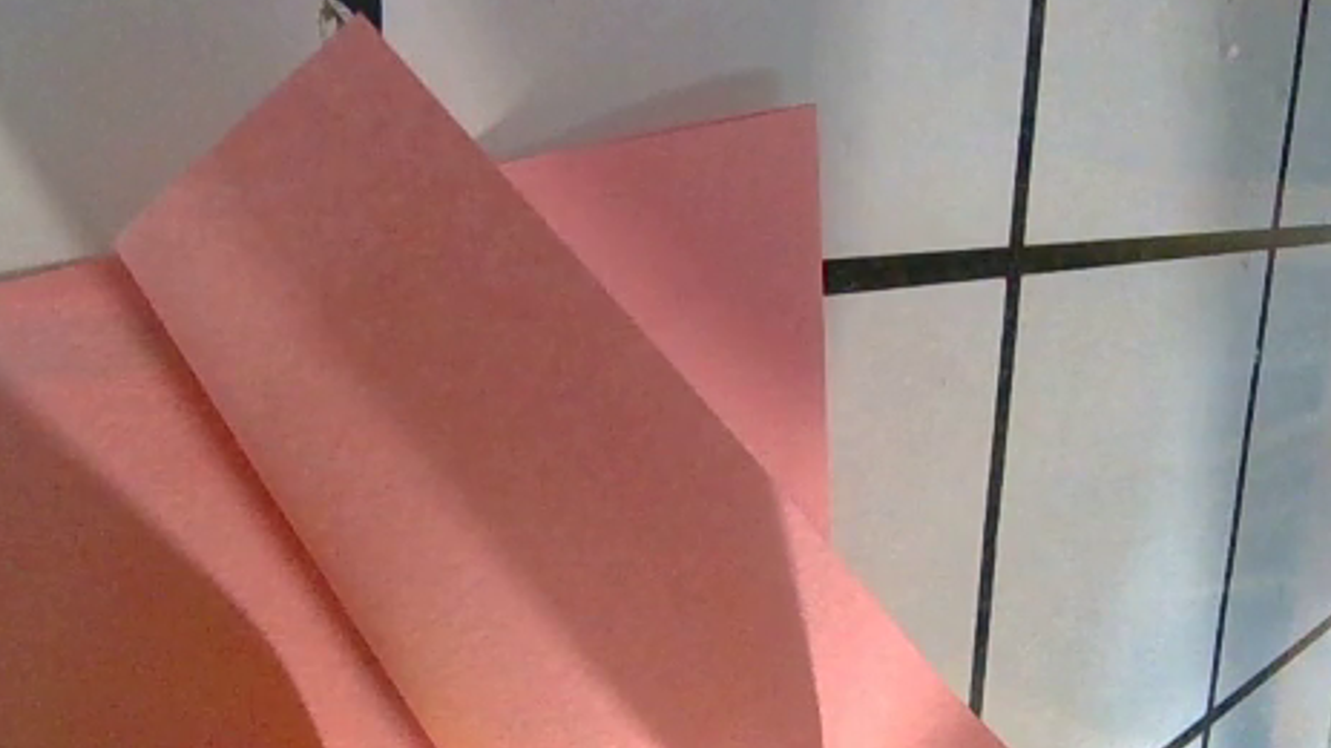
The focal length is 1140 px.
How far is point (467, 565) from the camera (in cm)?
8.4
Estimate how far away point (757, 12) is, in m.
0.110
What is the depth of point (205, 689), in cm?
8.3
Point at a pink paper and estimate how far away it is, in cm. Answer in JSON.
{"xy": [616, 625], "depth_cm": 8.9}
